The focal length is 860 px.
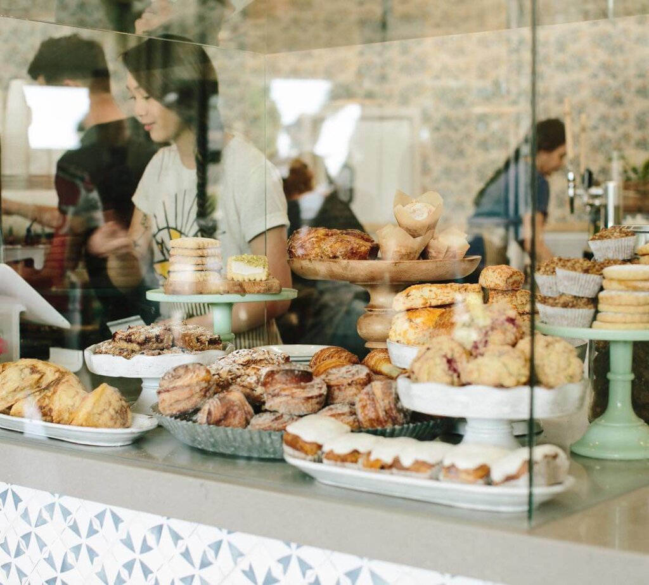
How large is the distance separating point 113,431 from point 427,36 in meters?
1.03

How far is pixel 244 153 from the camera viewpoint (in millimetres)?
2076

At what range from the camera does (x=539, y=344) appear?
1143 mm

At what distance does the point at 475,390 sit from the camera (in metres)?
1.15

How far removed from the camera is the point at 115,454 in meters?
1.39

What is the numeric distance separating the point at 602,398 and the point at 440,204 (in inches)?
17.9

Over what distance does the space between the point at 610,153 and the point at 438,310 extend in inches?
141

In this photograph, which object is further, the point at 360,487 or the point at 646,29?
the point at 646,29

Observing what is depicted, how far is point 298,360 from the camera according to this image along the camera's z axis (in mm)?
1758

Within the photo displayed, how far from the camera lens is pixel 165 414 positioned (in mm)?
1402

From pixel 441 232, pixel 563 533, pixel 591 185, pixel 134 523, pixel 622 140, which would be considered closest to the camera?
pixel 563 533

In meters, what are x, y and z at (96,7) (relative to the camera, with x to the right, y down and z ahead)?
(-0.55, -0.69, 2.07)

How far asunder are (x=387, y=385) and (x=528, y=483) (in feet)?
1.09

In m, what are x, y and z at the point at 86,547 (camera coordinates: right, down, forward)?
(-0.39, 0.41, 1.39)

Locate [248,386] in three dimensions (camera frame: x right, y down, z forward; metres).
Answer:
(-0.13, 0.16, 1.42)

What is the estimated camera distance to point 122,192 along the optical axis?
211 cm

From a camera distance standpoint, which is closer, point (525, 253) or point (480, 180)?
point (525, 253)

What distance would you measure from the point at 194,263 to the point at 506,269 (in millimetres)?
748

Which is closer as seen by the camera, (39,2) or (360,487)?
(360,487)

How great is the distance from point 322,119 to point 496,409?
3.36ft

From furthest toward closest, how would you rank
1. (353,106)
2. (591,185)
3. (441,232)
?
(591,185) > (353,106) > (441,232)

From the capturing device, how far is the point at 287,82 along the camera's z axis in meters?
2.06

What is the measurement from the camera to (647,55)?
4.39 m
